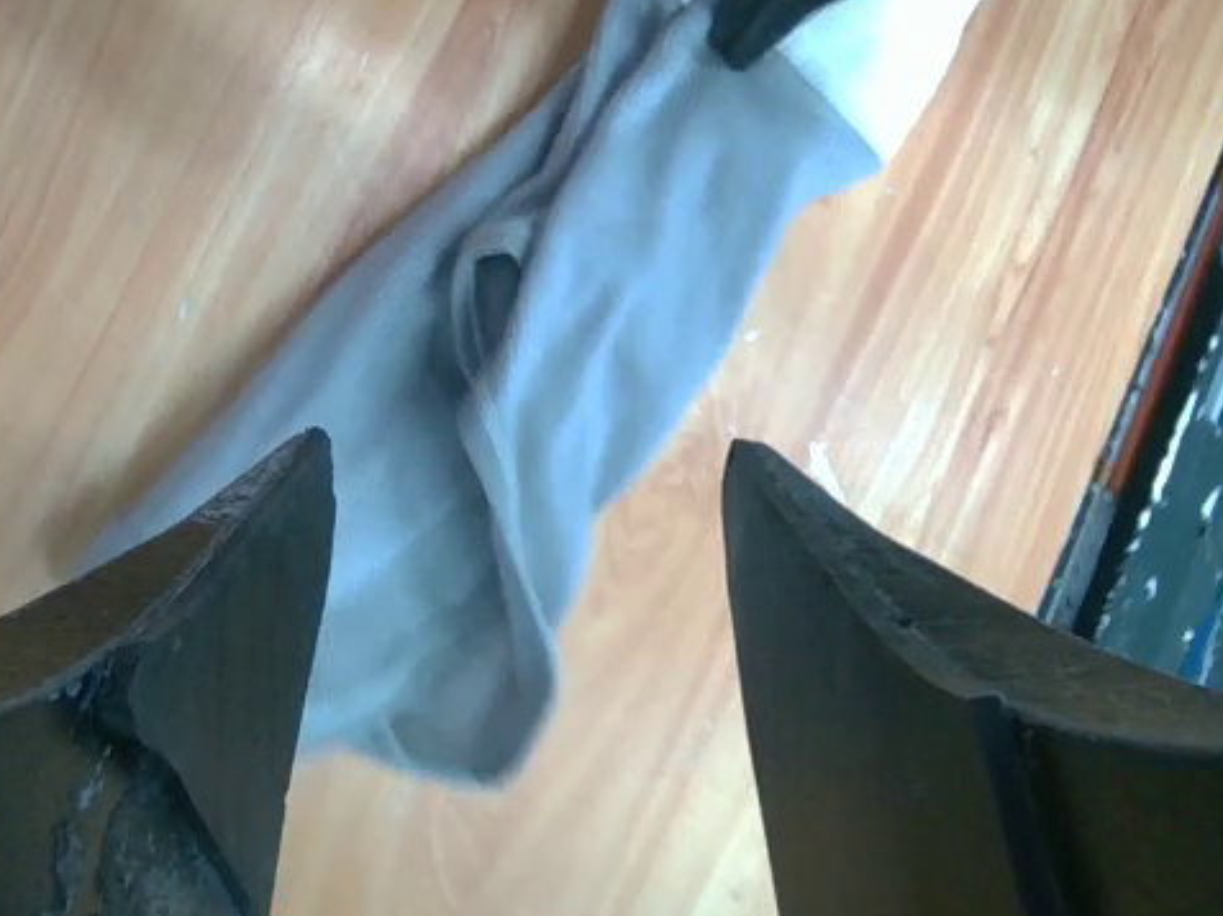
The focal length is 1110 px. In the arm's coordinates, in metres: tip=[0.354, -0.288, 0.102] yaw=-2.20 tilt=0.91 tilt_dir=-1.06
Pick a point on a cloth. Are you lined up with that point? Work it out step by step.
Cloth: at (498, 363)
Where the gripper would land if lowered straight down: (319, 374)
Gap right in the picture ≈ 0.031 m
Gap up in the picture ≈ 0.003 m
Picture right, in the arm's axes = (cos(yaw), sin(yaw)) = (cos(-2.20), sin(-2.20)) = (-0.589, -0.808)
Picture up, in the arm's axes = (-sin(yaw), cos(yaw)) = (0.808, -0.589)
Move = gap right × picture right + gap up × picture up = 0.031 × (-0.589, -0.808) + 0.003 × (0.808, -0.589) = (-0.016, -0.027) m
Target = tip + move = (0.354, -0.288) + (-0.016, -0.027) = (0.338, -0.315) m
Distance to move = √((-0.016)² + (-0.027)²) = 0.031 m
Lined up (within 0.02 m)? 0.031 ≥ 0.02, so no
